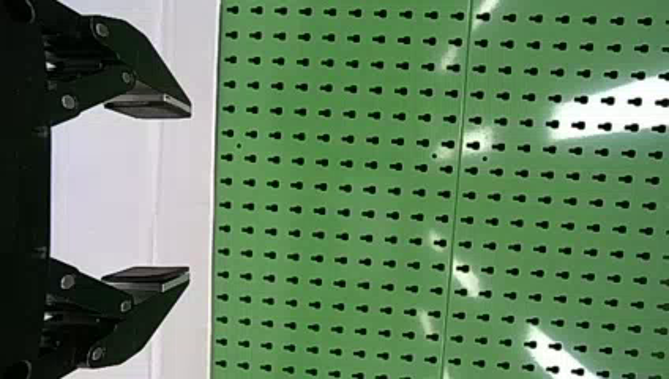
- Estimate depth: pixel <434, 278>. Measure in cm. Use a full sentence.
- Pixel <434, 278> has a depth from the camera of 69.4 cm.
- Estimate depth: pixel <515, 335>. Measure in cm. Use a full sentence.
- Pixel <515, 335> has a depth from the camera of 69.0 cm.
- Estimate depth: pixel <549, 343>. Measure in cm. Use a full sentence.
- Pixel <549, 343> has a depth from the camera of 68.6 cm.
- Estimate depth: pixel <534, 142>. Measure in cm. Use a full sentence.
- Pixel <534, 142> has a depth from the camera of 66.4 cm.
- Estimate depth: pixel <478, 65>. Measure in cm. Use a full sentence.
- Pixel <478, 65> has a depth from the camera of 66.1 cm.
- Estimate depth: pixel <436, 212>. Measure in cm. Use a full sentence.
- Pixel <436, 212> has a depth from the camera of 68.5 cm.
